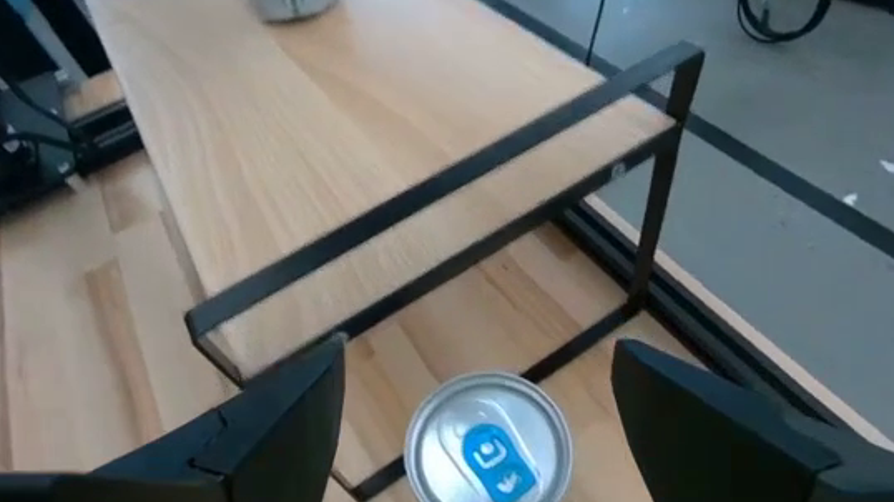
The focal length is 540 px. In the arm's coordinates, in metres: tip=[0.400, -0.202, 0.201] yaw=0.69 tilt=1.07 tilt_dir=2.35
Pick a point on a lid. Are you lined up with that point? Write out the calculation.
Lid: at (491, 452)
Going straight down, the gripper lands at: (504, 478)
Offset right in the image ≈ -0.004 m
Offset up in the image ≈ 0.008 m
Image right, in the arm's axes = (cos(yaw), sin(yaw)) = (cos(0.69), sin(0.69)) = (0.771, 0.637)
Image up, in the arm's axes = (-sin(yaw), cos(yaw)) = (-0.637, 0.771)
Move = offset right × image right + offset up × image up = -0.004 × (0.771, 0.637) + 0.008 × (-0.637, 0.771) = (-0.008, 0.004) m
Goal = tip + move = (0.400, -0.202) + (-0.008, 0.004) = (0.392, -0.198) m
Distance to move = √((-0.008)² + 0.004²) = 0.009 m
Lined up (within 0.02 m)? 0.009 < 0.02, so yes
